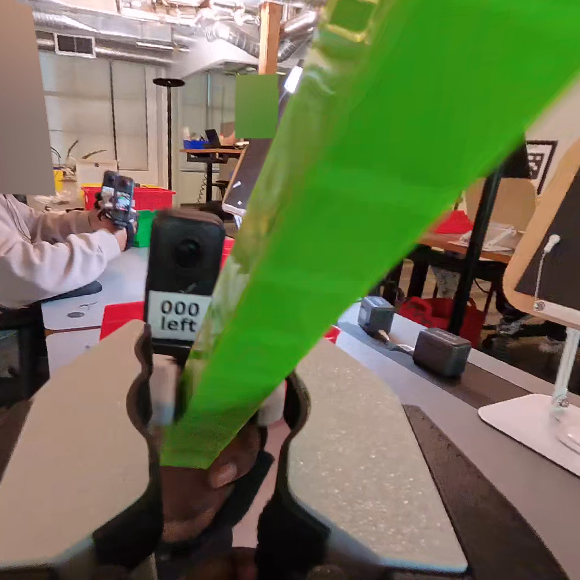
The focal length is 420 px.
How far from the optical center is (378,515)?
0.068 m

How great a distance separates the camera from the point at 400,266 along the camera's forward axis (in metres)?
2.947

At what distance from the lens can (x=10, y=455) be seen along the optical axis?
0.067m

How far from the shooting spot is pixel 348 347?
808 millimetres

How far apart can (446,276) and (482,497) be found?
3148 millimetres

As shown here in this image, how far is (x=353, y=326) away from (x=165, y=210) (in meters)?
0.722

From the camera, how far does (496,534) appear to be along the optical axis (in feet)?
0.223

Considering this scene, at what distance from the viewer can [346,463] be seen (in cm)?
7.8

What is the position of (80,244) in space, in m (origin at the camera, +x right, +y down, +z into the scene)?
(-0.487, -0.106, 0.923)

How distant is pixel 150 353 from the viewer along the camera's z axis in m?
0.117

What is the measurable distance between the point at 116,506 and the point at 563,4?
81 mm

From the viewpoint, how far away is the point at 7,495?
60mm

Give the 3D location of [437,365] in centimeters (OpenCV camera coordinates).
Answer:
(23.7, 13.1, 73.7)

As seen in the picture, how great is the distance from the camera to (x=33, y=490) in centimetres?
6.1

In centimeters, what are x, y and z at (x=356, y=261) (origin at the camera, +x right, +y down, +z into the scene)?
(1.0, -0.4, 7.1)
